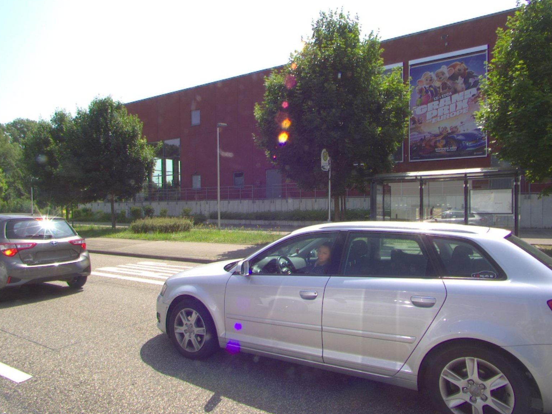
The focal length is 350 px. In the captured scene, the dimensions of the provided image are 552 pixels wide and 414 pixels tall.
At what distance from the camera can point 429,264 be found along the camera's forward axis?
10.9 feet

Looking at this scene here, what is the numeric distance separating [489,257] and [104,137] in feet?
72.9

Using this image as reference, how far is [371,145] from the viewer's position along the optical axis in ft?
41.3

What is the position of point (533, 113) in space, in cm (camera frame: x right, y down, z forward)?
(721, -254, 1026)

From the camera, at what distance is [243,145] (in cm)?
3012

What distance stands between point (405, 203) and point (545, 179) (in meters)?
11.1

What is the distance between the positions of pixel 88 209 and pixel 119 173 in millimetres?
16879

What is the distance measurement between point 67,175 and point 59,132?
5.56 m

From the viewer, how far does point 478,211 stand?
1213 centimetres

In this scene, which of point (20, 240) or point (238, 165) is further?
point (238, 165)

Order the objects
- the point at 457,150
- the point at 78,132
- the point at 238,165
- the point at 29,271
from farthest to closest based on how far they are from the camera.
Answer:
1. the point at 238,165
2. the point at 457,150
3. the point at 78,132
4. the point at 29,271

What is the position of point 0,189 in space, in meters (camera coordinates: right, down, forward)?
(-32.62, -2.00, 40.09)

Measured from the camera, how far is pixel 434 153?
22987 millimetres

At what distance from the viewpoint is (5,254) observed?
569cm

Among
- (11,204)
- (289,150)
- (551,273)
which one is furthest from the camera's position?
(11,204)

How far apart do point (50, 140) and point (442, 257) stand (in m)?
27.2

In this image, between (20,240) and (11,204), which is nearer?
(20,240)

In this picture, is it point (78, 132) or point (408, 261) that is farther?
point (78, 132)

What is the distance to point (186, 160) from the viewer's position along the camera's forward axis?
1313 inches

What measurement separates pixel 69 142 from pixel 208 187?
11.4 m

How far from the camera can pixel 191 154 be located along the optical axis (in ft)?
108

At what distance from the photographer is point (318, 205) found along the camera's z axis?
82.1ft

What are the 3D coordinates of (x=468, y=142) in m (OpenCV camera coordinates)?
(11.73, -3.77, 22.12)
